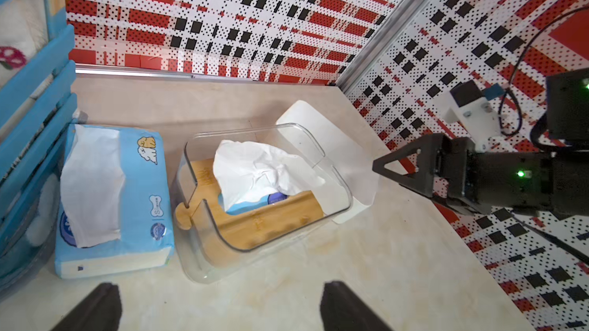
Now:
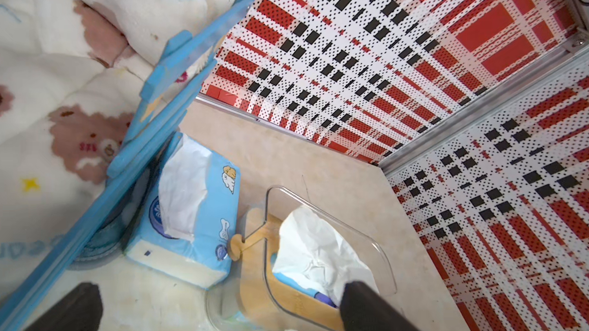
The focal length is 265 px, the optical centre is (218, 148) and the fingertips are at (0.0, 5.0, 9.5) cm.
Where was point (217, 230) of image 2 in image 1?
[149, 210]
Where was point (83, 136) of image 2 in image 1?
out of view
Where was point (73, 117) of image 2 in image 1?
out of view
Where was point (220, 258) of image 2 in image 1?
[159, 236]
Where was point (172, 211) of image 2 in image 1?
[86, 217]
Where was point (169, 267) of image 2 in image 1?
[115, 268]
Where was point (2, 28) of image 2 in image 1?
out of view
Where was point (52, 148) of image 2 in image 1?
out of view
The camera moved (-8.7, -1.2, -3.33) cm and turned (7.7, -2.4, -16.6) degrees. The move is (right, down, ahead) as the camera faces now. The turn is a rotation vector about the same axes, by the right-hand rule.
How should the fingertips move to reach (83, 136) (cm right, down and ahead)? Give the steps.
Match in image 1: out of view, so can't triangulate
Estimated depth ≈ 20.6 cm
Right of the camera = (x - centre x) · depth / focal length = (83 - 218) · 20.6 / 265 = -10.5 cm
Down from the camera = (y - centre y) · depth / focal length = (136 - 148) · 20.6 / 265 = -0.9 cm
Offset = (right, down, depth) - fingertips = (-10.5, -0.9, 20.6) - (0.0, 5.0, 9.5) = (-10.5, -5.9, 11.1) cm
If I closed now, would that point be between the fingertips? no
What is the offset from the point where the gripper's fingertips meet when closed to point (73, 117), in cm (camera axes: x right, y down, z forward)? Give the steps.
Match in image 1: out of view, so can't triangulate
Estimated depth ≈ 21.4 cm
Right of the camera = (x - centre x) · depth / focal length = (73 - 218) · 21.4 / 265 = -11.7 cm
Down from the camera = (y - centre y) · depth / focal length = (117 - 148) · 21.4 / 265 = -2.5 cm
Offset = (right, down, depth) - fingertips = (-11.7, -2.5, 21.4) - (0.0, 5.0, 9.5) = (-11.7, -7.5, 11.9) cm
If I closed now, would that point be between the fingertips? no
